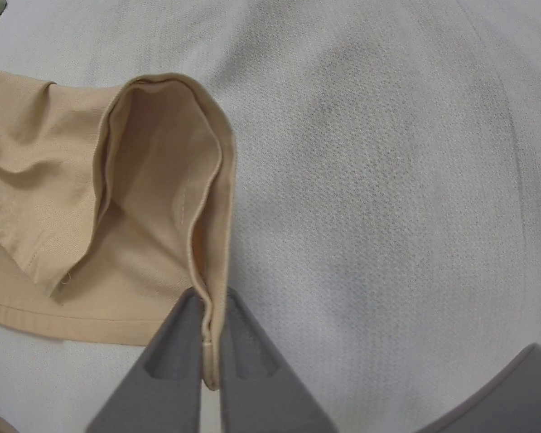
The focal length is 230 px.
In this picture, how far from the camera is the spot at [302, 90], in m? Approximately 0.10 metres
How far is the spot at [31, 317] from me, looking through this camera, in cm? Approximately 10 centimetres
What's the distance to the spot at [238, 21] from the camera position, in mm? Approximately 111 millimetres
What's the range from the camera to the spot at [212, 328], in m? Approximately 0.07 metres
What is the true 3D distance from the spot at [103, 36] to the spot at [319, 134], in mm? Approximately 182 millimetres
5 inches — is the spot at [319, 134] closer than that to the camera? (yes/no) Yes
